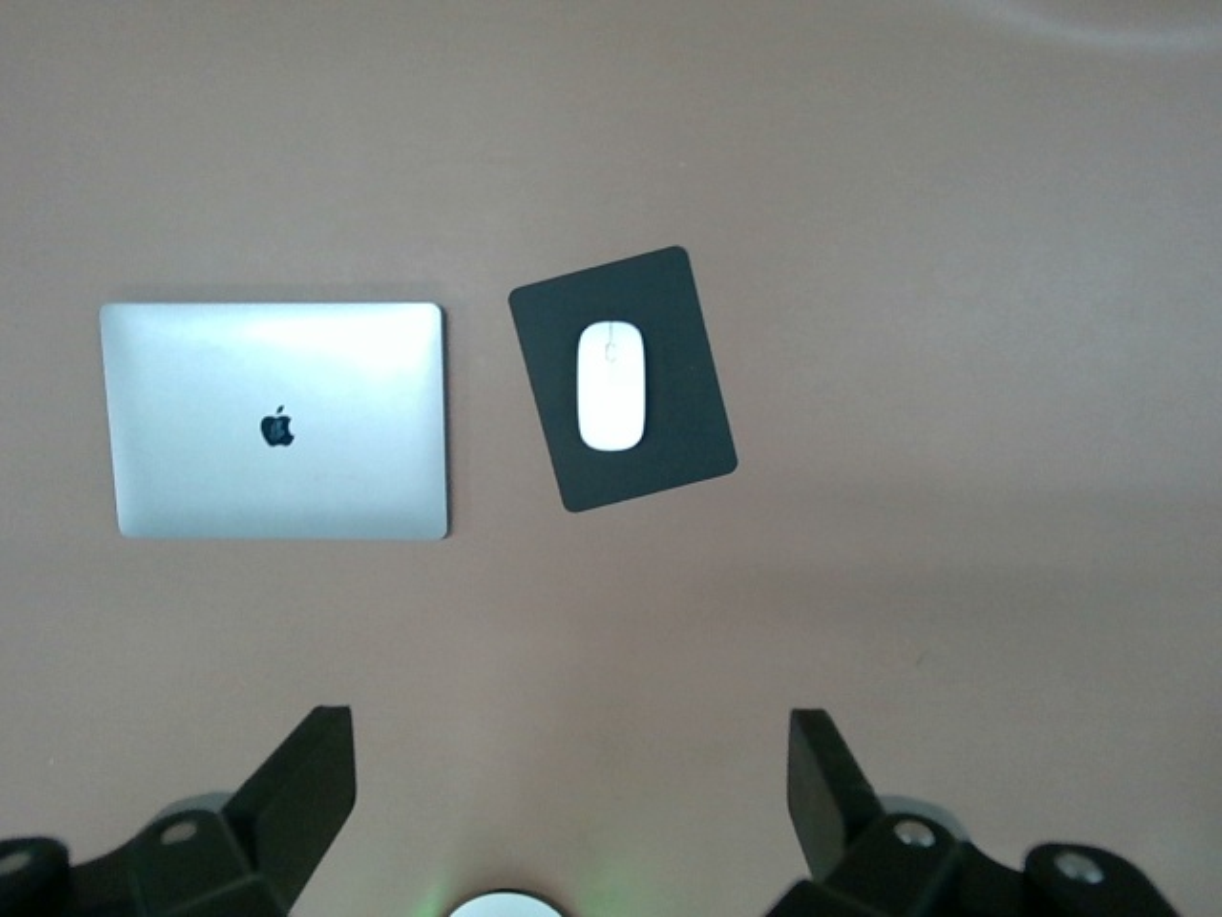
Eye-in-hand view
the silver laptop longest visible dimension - 30.5cm.
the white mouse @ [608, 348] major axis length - 11.2cm.
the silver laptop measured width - 21.0cm.
